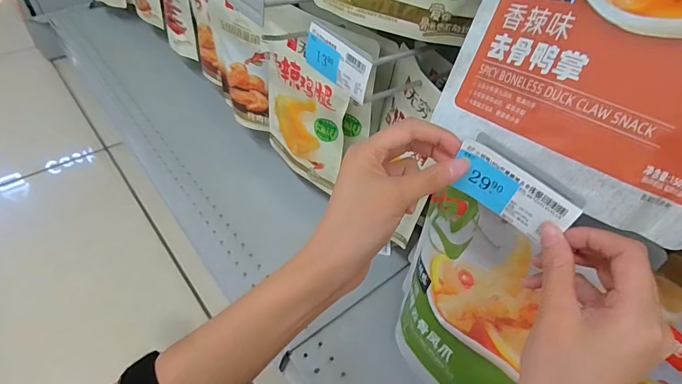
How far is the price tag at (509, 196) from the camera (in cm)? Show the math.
Endpoints: (457, 154), (567, 227)
Actual size ~ 8.5 cm
Size in pixels = sqrt((567 - 457)**2 + (227 - 154)**2) = 132 px
Focal length ~ 400 px
Distance from the camera = focal length * actual size / size in pixels = 400 * 8.5 / 132 = 25.8 cm
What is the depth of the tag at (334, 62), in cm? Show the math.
Endpoints: (312, 21), (363, 103)
Actual size ~ 8.5 cm
Size in pixels = sqrt((363 - 312)**2 + (103 - 21)**2) = 97 px
Distance from the camera = focal length * actual size / size in pixels = 400 * 8.5 / 97 = 35.1 cm
